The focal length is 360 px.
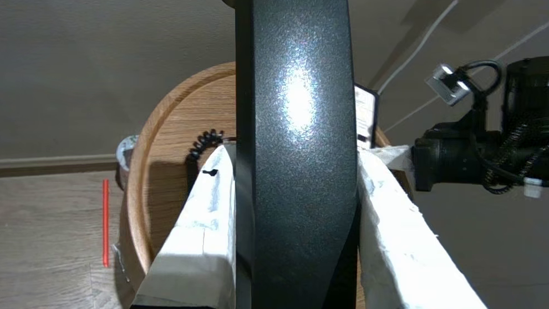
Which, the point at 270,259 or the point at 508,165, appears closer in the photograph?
the point at 270,259

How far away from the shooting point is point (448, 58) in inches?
32.03

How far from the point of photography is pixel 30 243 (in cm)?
80.8

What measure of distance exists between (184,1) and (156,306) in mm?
505

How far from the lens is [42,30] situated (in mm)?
478

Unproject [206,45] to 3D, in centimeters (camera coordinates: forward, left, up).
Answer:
(59.1, 11.2, 17.6)

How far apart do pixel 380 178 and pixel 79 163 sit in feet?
3.17

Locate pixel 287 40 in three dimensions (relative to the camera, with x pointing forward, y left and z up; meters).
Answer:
(0.097, -0.003, 0.030)

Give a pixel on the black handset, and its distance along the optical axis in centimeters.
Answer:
(295,136), 9.3 centimeters

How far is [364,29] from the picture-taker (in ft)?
2.12

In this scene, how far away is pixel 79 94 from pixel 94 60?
0.341 ft

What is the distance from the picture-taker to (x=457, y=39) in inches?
29.43

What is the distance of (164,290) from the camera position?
6.2 cm

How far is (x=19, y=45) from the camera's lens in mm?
492

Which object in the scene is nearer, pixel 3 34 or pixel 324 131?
pixel 324 131

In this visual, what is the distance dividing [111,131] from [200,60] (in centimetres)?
30.8

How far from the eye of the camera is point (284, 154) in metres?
0.09
